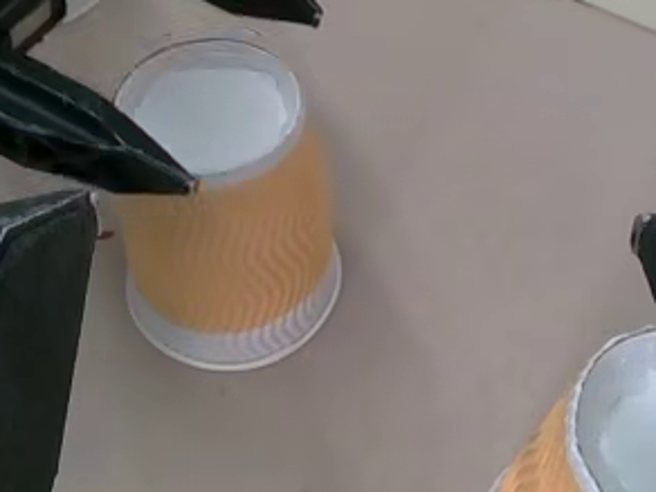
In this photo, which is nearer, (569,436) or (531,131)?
(569,436)

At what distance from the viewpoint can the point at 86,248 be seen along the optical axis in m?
0.097

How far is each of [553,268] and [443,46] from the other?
121 mm

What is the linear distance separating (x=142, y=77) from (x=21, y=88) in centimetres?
4.0

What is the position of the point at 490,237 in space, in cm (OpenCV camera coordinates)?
(5.9, -0.4, 32.5)

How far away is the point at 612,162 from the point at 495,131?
0.153 ft

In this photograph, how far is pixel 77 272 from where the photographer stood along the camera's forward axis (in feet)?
0.309

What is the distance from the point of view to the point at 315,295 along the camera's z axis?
0.941ft

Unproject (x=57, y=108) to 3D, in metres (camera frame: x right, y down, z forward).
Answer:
(-0.066, -0.034, 0.214)

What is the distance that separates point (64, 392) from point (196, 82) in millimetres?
170

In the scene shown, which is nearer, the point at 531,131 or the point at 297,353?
the point at 297,353

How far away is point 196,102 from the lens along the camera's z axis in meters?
0.243

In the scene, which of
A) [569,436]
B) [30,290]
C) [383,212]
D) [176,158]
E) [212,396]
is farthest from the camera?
[383,212]

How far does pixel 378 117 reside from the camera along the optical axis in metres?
0.359

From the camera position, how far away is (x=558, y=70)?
378 mm

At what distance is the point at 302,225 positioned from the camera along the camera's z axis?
10.15 inches

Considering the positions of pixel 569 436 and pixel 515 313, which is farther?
pixel 515 313

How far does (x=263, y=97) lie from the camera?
0.806ft

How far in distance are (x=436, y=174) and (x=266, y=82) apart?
110 millimetres

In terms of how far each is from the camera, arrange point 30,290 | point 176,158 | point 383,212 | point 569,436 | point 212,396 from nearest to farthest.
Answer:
point 30,290 < point 569,436 < point 176,158 < point 212,396 < point 383,212

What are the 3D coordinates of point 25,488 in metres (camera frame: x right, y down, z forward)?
(-0.026, 0.021, 0.076)

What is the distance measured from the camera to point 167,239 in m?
0.247

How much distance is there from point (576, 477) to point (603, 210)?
16.2 centimetres
